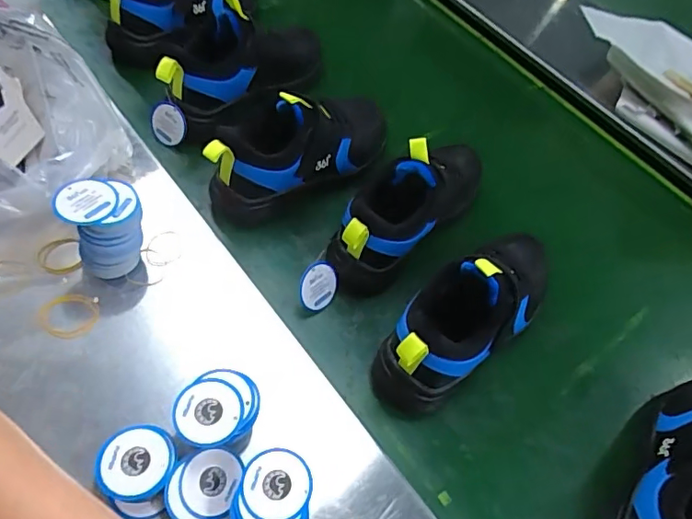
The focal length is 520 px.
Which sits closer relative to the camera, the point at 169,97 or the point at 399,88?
the point at 169,97

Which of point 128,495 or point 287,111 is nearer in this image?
point 128,495

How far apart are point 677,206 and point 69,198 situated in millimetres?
711

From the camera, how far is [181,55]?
0.539m

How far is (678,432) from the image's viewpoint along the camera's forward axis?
44.7cm

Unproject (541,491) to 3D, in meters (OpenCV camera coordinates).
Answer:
(0.171, 0.203, 0.452)

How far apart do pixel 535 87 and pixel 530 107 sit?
0.093 ft

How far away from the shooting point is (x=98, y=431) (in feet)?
1.290

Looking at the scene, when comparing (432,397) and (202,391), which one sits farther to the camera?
(432,397)

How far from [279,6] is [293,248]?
16.49 inches

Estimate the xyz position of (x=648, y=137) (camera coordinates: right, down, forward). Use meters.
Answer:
(0.404, -0.163, 0.692)

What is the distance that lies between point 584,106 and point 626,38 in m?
0.098

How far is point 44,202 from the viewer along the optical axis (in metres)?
0.437

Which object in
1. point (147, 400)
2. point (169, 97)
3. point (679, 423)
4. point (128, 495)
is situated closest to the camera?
point (128, 495)

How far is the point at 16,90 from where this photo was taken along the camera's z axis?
0.488 metres

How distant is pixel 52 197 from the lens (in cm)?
43.1

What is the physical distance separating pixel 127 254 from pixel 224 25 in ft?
0.921

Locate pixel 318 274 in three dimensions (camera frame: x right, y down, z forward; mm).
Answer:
(-26, 15, 504)

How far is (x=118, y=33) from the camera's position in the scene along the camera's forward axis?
0.637m

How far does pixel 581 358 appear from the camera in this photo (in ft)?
1.721

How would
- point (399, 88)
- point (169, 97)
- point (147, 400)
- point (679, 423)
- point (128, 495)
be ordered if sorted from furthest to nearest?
point (399, 88) → point (169, 97) → point (679, 423) → point (147, 400) → point (128, 495)

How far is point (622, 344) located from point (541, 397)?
0.382ft

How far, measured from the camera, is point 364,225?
468 mm
